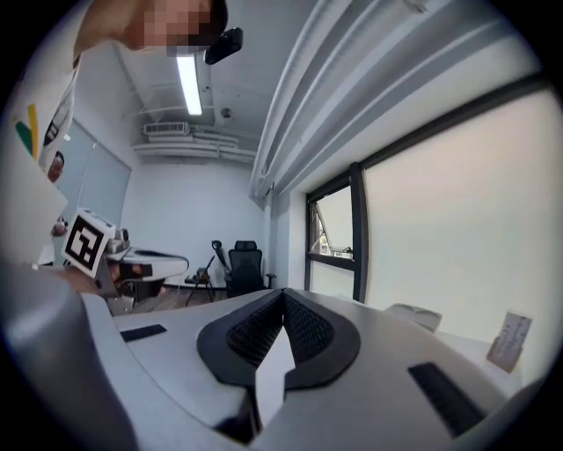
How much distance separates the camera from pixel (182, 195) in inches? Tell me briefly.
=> Pixel (182, 195) appears at a camera distance of 92.5 inches.
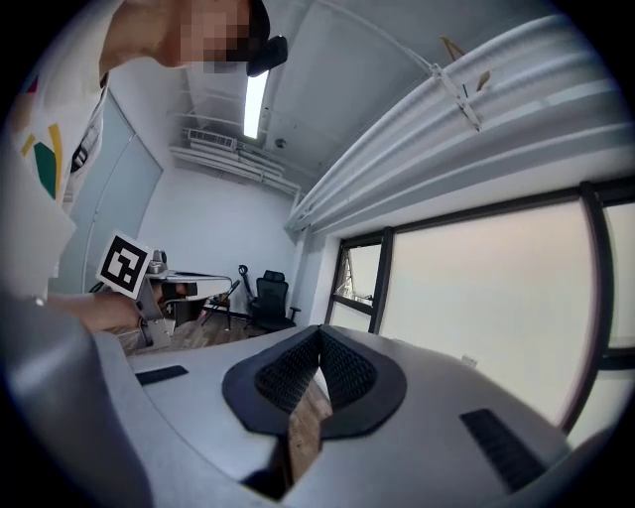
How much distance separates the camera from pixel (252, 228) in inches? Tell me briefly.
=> Pixel (252, 228) appears at a camera distance of 110.9 inches.
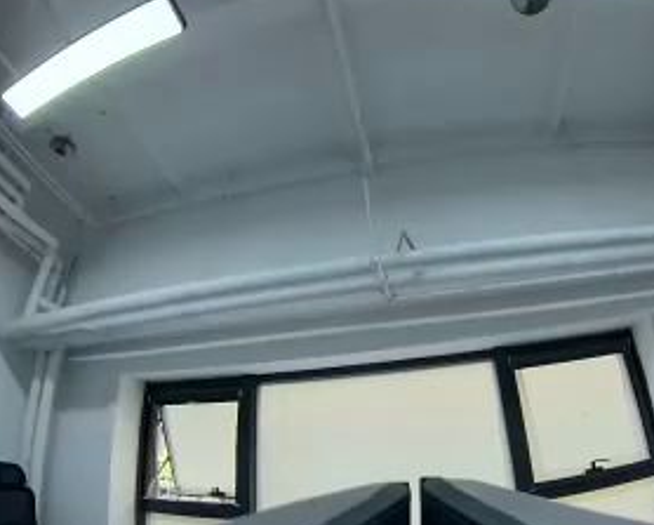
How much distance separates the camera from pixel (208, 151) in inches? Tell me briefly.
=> Pixel (208, 151) appears at a camera distance of 106.1 inches.
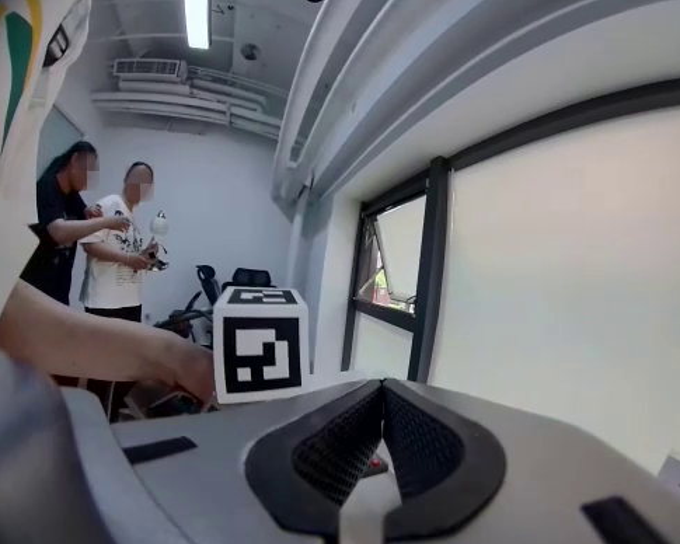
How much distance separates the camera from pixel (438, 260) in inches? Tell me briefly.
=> Pixel (438, 260) appears at a camera distance of 36.9 inches.
